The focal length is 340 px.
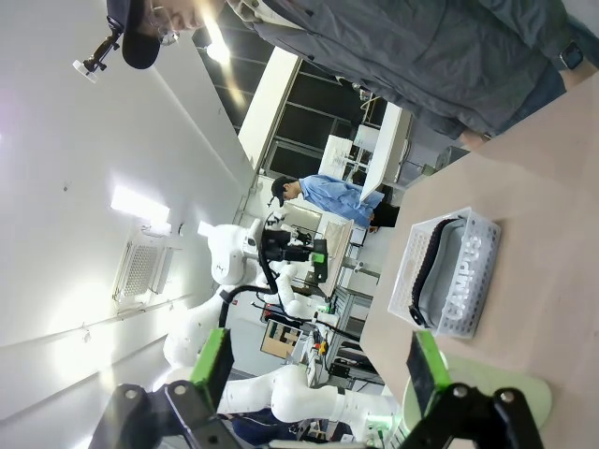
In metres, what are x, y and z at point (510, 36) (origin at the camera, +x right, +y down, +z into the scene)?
(0.372, -0.340, 0.429)

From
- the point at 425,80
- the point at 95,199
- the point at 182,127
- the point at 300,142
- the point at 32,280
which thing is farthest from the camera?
the point at 300,142

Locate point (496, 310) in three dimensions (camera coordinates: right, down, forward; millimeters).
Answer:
(345, 128, 501)

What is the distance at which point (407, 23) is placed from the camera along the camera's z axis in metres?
0.47

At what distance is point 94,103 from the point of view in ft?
5.40

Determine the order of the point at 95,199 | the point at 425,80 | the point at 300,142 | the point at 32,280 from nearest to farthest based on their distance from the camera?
1. the point at 425,80
2. the point at 32,280
3. the point at 95,199
4. the point at 300,142

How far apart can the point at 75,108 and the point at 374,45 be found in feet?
5.62

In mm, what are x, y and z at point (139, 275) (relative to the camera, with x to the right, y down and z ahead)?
(-1319, 347, 2720)

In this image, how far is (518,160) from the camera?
0.53 metres

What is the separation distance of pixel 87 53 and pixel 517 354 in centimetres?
211.8

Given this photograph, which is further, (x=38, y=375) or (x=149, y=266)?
(x=149, y=266)

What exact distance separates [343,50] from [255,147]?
4.19 metres

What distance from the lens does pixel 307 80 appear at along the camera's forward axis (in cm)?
468.8

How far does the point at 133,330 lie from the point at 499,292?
9.919 ft

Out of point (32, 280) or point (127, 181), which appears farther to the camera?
point (127, 181)

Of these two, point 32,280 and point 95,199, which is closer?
point 32,280

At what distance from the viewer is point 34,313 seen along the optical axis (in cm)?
157.6

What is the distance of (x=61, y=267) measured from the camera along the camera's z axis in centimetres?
176.6

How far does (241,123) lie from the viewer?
181.96 inches

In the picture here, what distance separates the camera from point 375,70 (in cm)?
58.2

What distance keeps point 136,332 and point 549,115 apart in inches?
128.18

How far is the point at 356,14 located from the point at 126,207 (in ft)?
7.42

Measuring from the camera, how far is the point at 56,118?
1.42m
